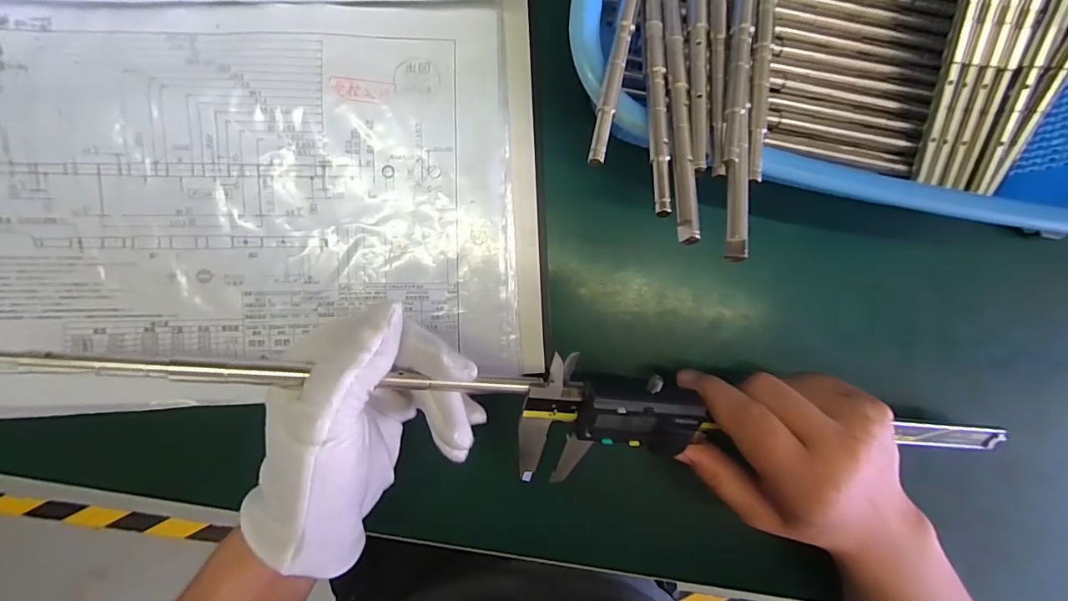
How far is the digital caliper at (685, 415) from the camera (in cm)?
24.4
